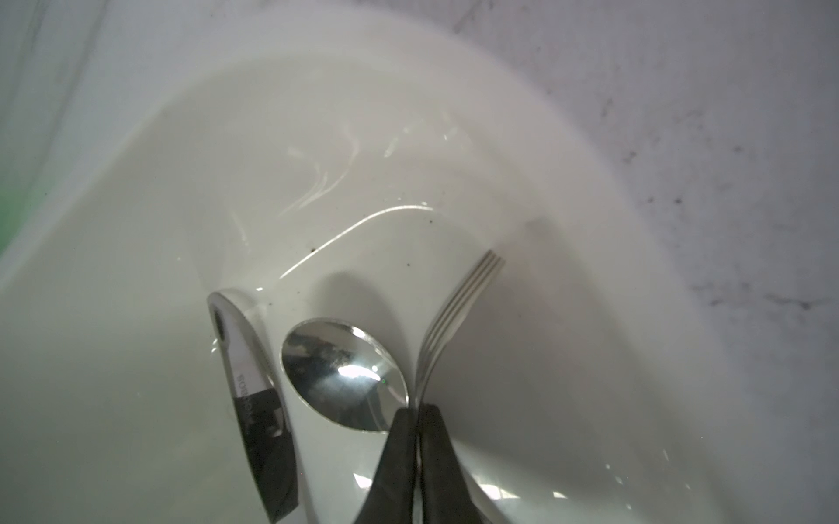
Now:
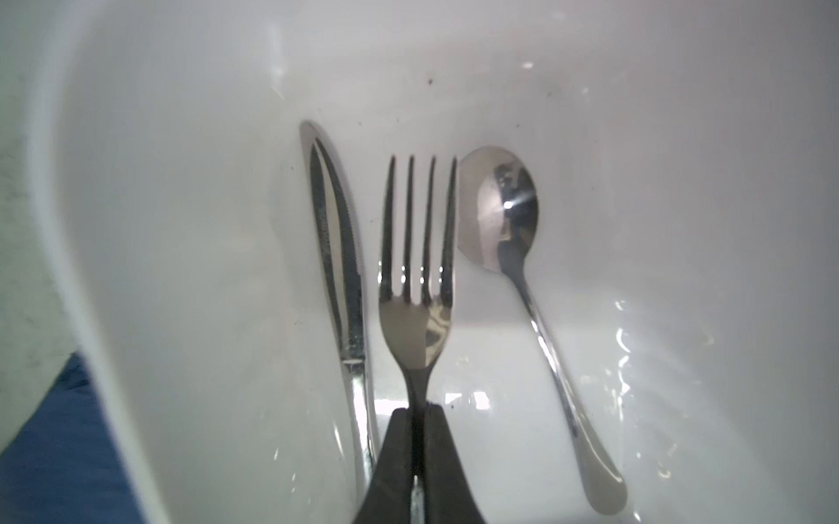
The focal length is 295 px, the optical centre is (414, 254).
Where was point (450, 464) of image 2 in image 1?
on the gripper
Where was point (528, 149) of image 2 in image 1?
[423, 297]
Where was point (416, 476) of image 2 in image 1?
on the gripper
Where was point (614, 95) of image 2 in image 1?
[507, 216]
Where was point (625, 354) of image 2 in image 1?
out of view
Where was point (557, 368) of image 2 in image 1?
out of view
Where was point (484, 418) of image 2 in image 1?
out of view
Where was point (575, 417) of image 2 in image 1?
out of view
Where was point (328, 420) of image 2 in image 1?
out of view
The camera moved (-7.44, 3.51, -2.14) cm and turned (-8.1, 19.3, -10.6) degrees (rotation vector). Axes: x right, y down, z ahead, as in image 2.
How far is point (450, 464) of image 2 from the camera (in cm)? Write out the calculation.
In image 1: it moves with the camera, so can't triangulate
Depth ~ 6.8 cm
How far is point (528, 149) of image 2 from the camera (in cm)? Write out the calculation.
In image 1: (423, 297)
Lens distortion: small
Without the rotation = (423, 297) rotated by (8.1, -19.3, 10.6) degrees = (317, 247)
Parallax in x = 317 - 528 = -211 px
Pixels from centre = 317 - 414 = -97 px
Depth = (focal length * move right - pixels from centre * move ahead) / parallax = (295 * (-7.44) - (-97) * (-2.14)) / (-211) = (-2194.8 - 207.58) / (-211) = -2402.38 / (-211) = 11.4 cm
